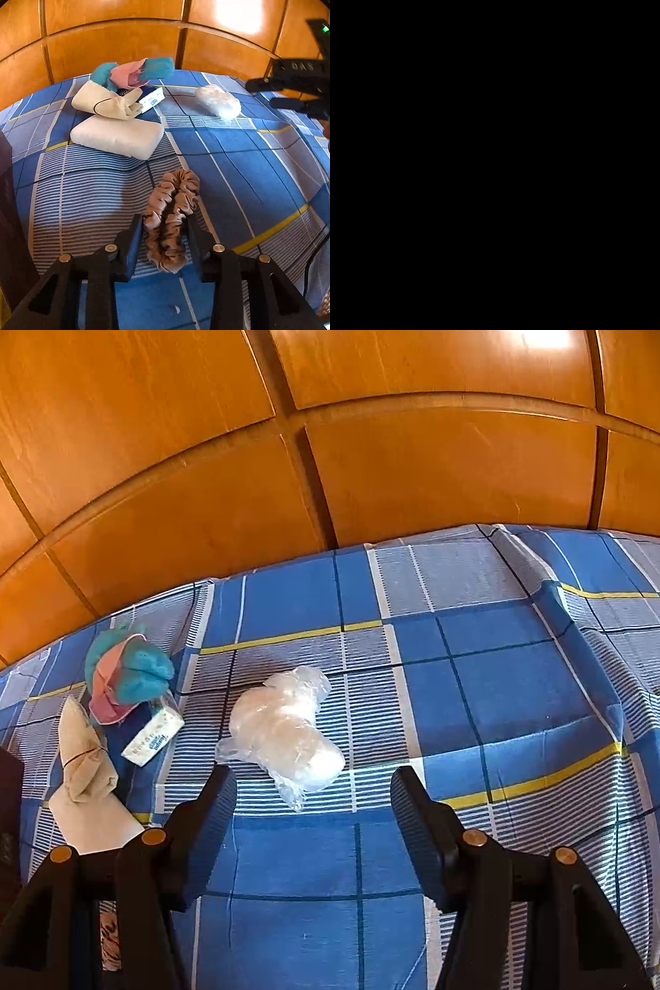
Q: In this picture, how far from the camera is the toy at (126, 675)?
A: Around 18.9 centimeters.
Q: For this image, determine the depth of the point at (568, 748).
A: Around 16.1 centimeters.
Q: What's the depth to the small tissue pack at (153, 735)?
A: Around 21.0 centimeters.
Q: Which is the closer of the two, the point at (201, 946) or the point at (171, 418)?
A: The point at (201, 946).
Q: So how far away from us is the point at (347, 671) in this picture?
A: Around 24.2 centimeters.
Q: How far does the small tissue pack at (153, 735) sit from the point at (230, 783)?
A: Around 14.6 centimeters.
